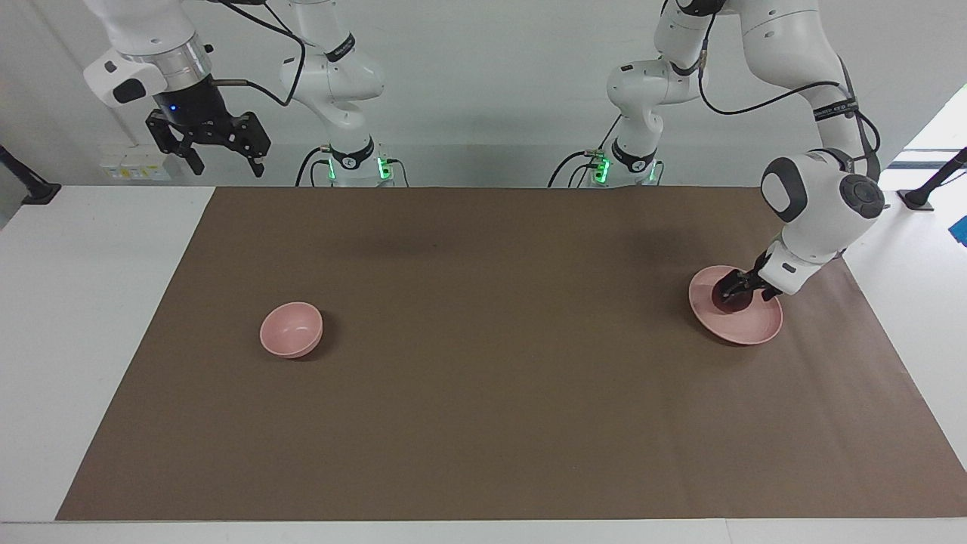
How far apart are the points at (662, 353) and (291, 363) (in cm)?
75.7
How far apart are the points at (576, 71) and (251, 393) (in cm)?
145.6
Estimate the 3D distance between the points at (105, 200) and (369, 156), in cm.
67.7
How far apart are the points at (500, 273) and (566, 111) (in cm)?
99.7
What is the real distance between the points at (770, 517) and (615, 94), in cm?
93.7
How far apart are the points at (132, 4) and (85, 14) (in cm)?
143.6
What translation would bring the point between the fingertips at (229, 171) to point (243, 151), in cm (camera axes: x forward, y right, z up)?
-4.8, 4.7, 1.8
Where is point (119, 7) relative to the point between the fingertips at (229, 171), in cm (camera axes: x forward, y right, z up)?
-23.9, 2.0, 11.3
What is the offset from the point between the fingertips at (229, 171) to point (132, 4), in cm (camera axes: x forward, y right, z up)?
-23.8, 3.2, 11.7
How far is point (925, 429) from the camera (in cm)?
87.9
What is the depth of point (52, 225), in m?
1.14
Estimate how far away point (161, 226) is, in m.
1.15
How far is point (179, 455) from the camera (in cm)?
82.9
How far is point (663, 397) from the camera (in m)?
0.91
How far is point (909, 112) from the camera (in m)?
1.82
